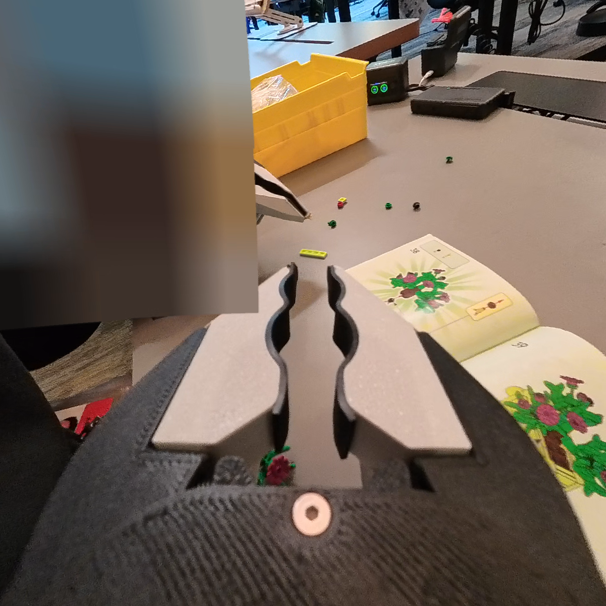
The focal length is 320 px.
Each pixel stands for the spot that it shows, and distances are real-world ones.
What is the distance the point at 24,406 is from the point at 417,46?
4101 millimetres

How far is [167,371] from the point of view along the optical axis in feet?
0.27

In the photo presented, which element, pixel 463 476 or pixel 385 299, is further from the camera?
pixel 385 299

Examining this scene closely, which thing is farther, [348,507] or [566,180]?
[566,180]

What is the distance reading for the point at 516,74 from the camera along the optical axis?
0.51m

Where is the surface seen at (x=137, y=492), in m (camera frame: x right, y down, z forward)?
(-0.029, 0.034, 0.058)

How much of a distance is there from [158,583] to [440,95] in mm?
625

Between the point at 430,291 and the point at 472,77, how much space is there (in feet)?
1.79

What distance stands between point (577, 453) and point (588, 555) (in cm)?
14.9

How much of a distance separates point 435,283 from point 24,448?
13.36 inches

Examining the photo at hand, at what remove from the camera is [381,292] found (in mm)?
270

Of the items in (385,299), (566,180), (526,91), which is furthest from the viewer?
(526,91)

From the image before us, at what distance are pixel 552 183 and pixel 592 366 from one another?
232 millimetres

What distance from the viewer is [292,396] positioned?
0.24 metres

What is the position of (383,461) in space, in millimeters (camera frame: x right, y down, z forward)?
(18, 35, 69)

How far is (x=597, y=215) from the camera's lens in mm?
270

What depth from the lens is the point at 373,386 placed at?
0.08m

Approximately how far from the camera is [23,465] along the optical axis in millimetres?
239

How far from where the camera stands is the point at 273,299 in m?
0.11

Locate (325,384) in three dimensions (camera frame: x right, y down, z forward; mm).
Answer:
(18, 62, 242)

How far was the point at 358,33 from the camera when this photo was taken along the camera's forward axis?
78.7 cm

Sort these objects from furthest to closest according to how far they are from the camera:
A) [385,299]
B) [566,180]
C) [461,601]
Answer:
[566,180] → [385,299] → [461,601]

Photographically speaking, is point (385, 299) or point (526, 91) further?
point (526, 91)
